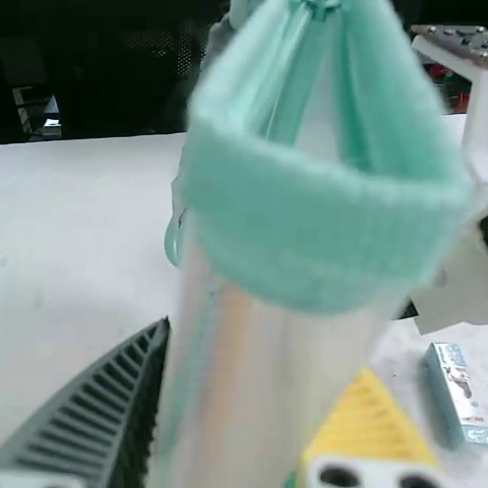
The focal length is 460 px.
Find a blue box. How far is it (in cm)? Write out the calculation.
Location: (455, 393)
Endpoints: (432, 343), (471, 445)
Size in the image = √((471 - 432)² + (445 - 343)²) = 109 px
True size ≈ 5.7 cm
Depth = focal length · true size / size in the image = 460 · 5.7 / 109 = 24.1 cm
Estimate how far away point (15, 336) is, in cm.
28.1
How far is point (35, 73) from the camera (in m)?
1.581
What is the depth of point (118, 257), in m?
0.331
